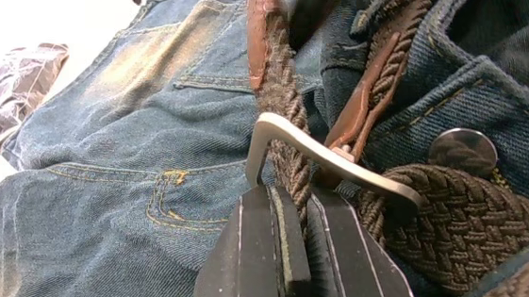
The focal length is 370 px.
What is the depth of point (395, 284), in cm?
6.2
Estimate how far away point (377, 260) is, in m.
0.065
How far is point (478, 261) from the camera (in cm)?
8.3
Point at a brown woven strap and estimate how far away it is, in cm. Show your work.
Pixel: (471, 224)
Edge pixels: (419, 271), (481, 179)
Size in the image = sqrt((481 - 419)**2 + (271 - 179)**2) = 111 px
True size ~ 2.6 cm
Distance = focal length * true size / size in the image = 370 * 2.6 / 111 = 8.7 cm
